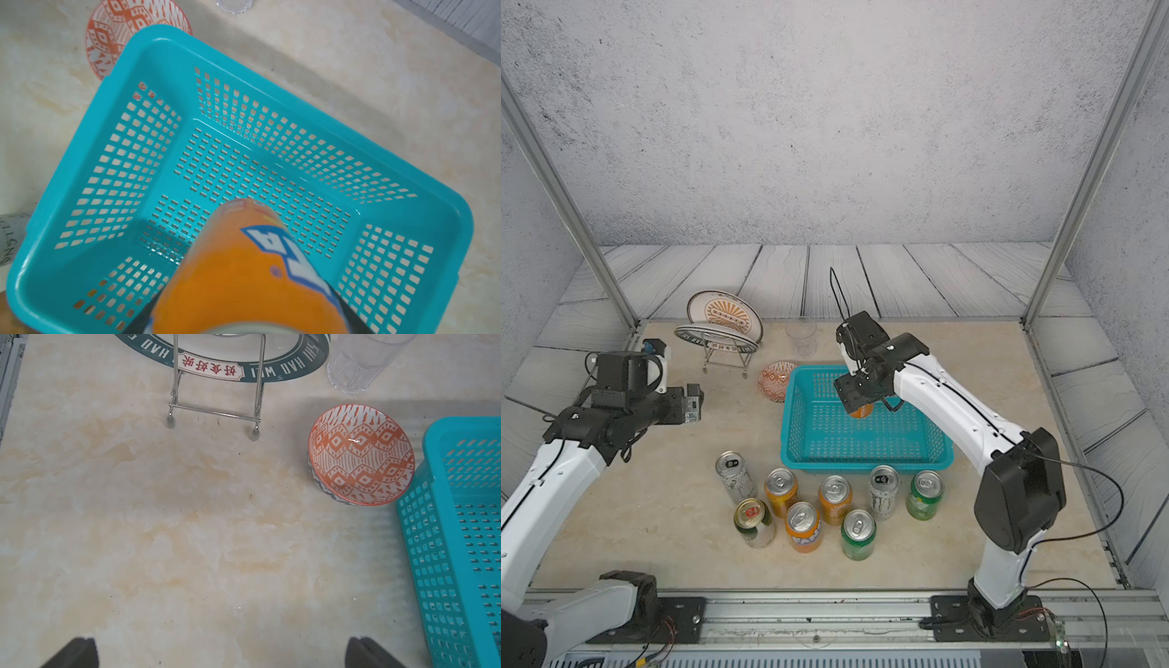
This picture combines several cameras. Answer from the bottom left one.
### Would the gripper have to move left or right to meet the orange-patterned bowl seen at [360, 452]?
Right

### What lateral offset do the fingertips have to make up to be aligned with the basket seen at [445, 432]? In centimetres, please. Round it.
Right: 21 cm

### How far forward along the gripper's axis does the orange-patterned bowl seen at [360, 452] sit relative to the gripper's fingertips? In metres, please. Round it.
~0.26 m

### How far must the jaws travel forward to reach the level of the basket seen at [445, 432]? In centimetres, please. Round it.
~18 cm

